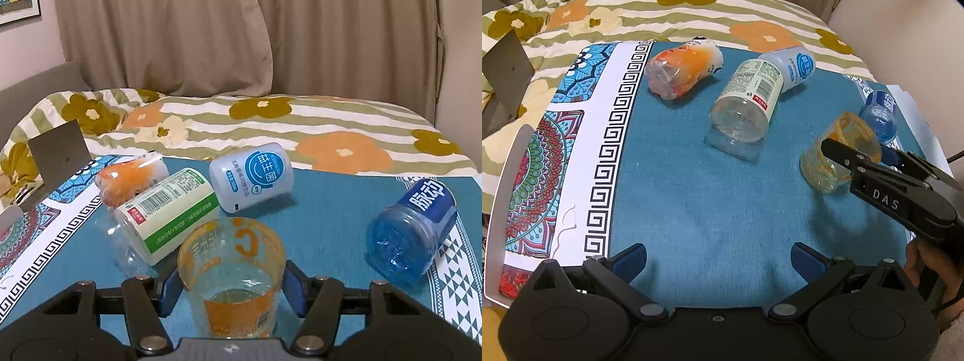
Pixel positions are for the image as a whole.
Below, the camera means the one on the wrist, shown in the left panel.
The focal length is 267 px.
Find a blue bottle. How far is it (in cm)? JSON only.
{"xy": [409, 229], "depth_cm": 16.4}
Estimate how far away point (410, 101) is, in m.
1.094
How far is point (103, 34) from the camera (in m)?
1.227
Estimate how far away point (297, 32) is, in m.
1.079
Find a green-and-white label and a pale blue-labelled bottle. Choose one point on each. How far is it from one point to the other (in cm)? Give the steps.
Green-and-white label: at (163, 218), depth ≈ 21.5 cm
Pale blue-labelled bottle: at (252, 175), depth ≈ 25.4 cm
Gap in the image plane ≈ 8.6 cm
Depth gap = 25.4 − 21.5 = 3.9 cm
Total distance = √(gap in the image plane² + depth gap²) = √(8.6² + 3.9²) = 9.4 cm
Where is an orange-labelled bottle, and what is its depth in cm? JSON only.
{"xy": [130, 179], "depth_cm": 28.4}
